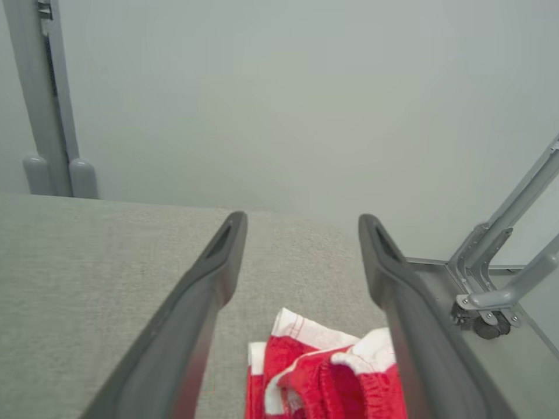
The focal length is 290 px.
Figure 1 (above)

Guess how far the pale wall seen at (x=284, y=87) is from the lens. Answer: 19.2 inches
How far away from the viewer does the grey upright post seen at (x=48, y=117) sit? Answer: 18.9 inches
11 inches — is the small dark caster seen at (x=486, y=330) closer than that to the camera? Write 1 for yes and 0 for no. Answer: 0
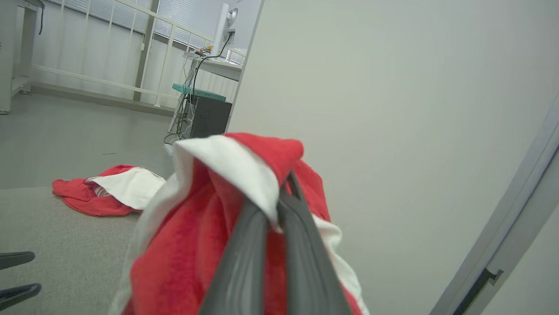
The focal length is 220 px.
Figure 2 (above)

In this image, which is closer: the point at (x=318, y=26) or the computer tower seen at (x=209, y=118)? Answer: The point at (x=318, y=26)
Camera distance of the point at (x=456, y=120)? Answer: 17.6 inches
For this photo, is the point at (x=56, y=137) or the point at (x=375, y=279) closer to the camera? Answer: The point at (x=375, y=279)
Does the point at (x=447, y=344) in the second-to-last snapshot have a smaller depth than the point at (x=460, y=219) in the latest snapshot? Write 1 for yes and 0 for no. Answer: 1
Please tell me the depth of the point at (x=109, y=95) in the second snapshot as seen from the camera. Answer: 82.9 inches
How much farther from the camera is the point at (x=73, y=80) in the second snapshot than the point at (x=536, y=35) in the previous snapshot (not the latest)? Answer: 58.7 inches
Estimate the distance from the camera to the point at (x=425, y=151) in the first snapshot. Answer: 22.6 inches
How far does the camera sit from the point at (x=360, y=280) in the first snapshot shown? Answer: 11.3 inches
